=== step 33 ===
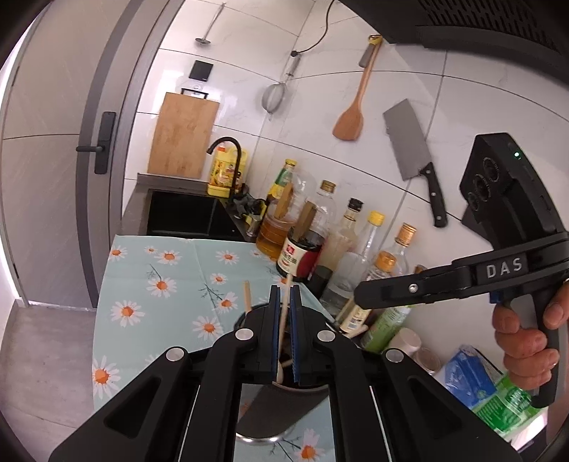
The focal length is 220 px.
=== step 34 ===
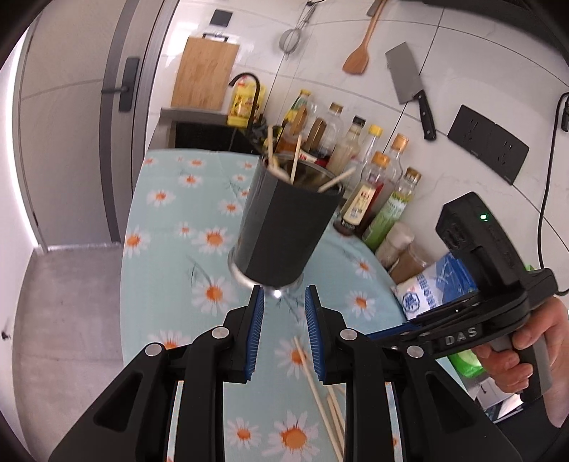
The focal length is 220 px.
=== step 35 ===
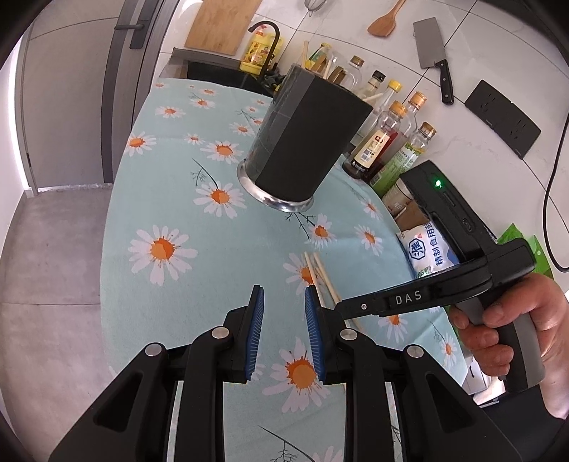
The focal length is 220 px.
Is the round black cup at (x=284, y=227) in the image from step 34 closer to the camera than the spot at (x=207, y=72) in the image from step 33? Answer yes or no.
Yes.

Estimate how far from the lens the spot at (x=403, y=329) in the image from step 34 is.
166mm.

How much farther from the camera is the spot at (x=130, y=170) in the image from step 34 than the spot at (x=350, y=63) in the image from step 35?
497mm.

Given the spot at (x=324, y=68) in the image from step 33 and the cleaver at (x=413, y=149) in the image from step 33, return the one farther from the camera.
The spot at (x=324, y=68) in the image from step 33.

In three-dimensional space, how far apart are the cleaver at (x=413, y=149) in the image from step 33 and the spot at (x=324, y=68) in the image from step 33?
506mm.

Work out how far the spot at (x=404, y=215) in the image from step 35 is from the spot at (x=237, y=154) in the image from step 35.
332mm.

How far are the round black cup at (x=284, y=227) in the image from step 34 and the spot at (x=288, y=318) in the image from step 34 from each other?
126mm.

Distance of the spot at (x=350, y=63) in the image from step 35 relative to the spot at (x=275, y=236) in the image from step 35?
544mm.

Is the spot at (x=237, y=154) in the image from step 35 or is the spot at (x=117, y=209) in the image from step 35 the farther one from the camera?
The spot at (x=237, y=154) in the image from step 35.

